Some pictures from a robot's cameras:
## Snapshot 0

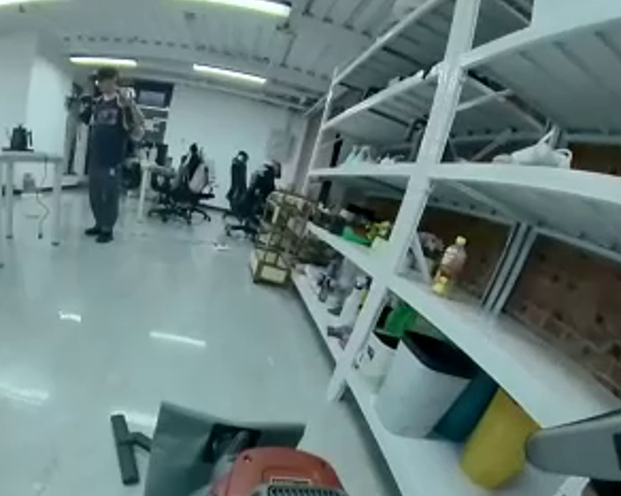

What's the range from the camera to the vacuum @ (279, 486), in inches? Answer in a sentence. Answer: The vacuum @ (279, 486) lies at roughly 12.1 inches from the camera.
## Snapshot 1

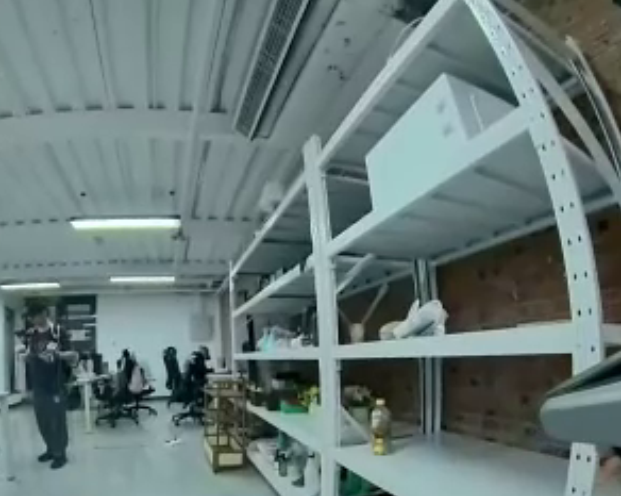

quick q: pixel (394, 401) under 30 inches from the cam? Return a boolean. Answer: False
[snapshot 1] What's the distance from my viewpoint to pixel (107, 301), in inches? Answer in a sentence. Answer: Pixel (107, 301) is at a depth of 175.5 inches.
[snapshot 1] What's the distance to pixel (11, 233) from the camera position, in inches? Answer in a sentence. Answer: Along the camera's viewing axis, pixel (11, 233) is 130.4 inches out.
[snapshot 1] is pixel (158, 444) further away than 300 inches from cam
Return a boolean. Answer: False
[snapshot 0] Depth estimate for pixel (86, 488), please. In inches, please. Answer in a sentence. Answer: The depth at pixel (86, 488) is 20.3 inches.
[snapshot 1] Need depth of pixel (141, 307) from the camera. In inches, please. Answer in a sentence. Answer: From the lens, pixel (141, 307) is about 183.1 inches away.
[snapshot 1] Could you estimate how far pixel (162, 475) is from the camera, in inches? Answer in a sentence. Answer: The range from the camera to pixel (162, 475) is 77.0 inches.
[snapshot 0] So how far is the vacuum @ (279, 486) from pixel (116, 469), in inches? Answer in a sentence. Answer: As the crow flies, the vacuum @ (279, 486) to pixel (116, 469) is 25.6 inches.
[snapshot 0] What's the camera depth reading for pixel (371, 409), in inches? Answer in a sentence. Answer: From where the picture was taken, pixel (371, 409) is about 41.6 inches away.
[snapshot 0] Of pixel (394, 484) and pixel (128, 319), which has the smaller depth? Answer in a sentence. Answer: In the comparison between pixel (394, 484) and pixel (128, 319), the closer to the camera is pixel (394, 484).
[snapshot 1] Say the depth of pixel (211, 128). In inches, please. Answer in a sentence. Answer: The range from the camera to pixel (211, 128) is 98.1 inches.
